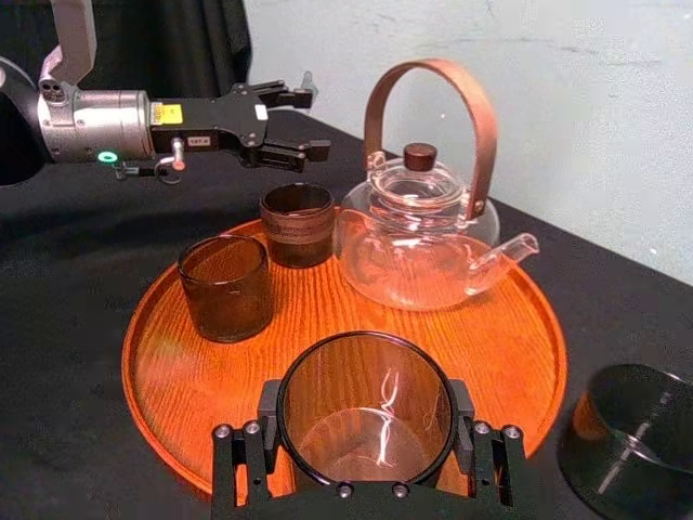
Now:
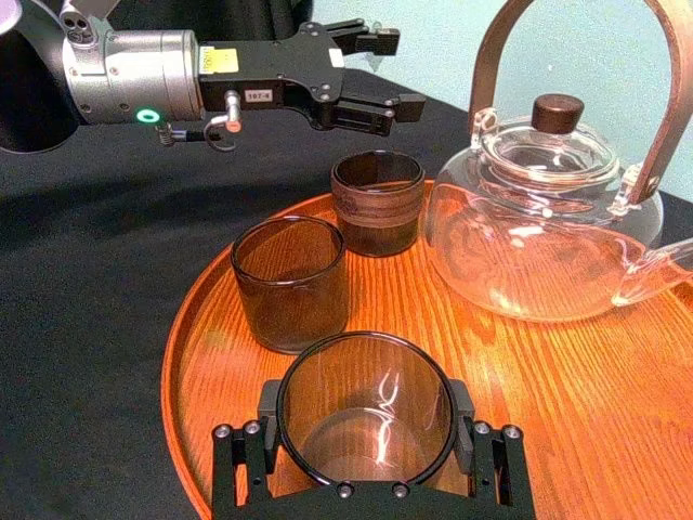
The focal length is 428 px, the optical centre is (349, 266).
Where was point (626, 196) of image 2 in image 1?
[464, 215]
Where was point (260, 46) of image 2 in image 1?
[200, 102]
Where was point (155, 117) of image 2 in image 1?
[113, 158]
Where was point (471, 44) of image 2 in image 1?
hidden
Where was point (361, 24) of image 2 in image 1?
[282, 84]
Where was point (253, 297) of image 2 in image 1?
[198, 301]
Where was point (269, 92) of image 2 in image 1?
[207, 138]
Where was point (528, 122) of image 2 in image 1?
[402, 163]
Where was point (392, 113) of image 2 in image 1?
[304, 155]
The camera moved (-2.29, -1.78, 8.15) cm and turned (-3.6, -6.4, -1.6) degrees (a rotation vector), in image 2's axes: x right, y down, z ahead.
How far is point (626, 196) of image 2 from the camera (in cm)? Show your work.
Same point in image 1: (464, 215)
Lens distortion: small
Without the rotation = (464, 215) rotated by (3.6, 6.4, 1.6) degrees = (520, 189)
Shift in x = 520 - 626 = -106 px
Pixels from centre = 520 - 349 = 171 px
Depth = (focal length * move right - pixels from centre * move ahead) / shift = (428 * (-2.29) - 171 * 8.15) / (-106) = (-980.12 - 1393.65) / (-106) = -2373.77 / (-106) = 22.4 cm
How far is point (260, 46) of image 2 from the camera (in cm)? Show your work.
Same point in image 1: (200, 102)
Lens distortion: small
Without the rotation = (200, 102) rotated by (3.6, 6.4, 1.6) degrees = (254, 73)
Shift in y = 73 - 46 = 27 px
Pixels from centre = 73 - 266 = -193 px
Depth = (focal length * move down - pixels from centre * move ahead) / shift = (428 * (-1.78) - (-193) * 8.15) / 27 = (-761.84 - (-1572.95)) / 27 = 811.11 / 27 = 30.0 cm
